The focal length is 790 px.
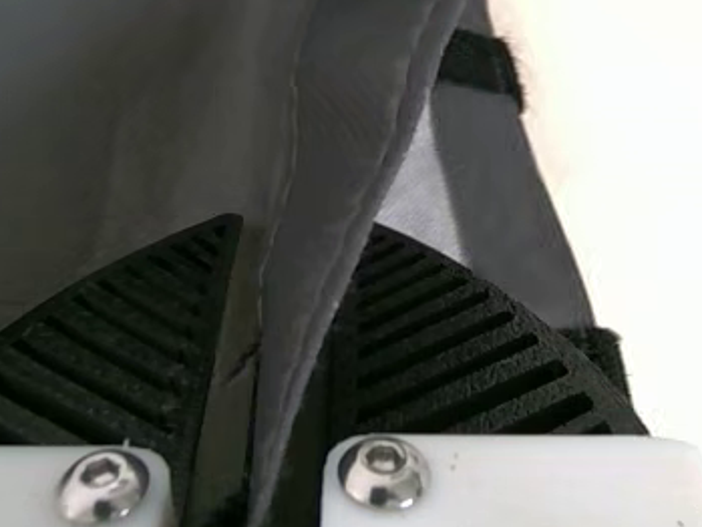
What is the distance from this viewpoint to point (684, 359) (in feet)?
1.174

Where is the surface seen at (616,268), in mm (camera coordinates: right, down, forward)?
(118, 2, 353)

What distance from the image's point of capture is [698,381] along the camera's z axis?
0.358 meters

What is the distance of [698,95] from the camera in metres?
0.378

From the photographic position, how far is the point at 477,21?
0.346 meters

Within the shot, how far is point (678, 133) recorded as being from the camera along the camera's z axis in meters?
0.371

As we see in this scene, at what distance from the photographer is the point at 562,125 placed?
1.162 feet

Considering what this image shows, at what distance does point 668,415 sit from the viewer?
1.155 ft

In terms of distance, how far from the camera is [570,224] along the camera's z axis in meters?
0.349

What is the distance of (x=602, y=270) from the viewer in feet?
1.152
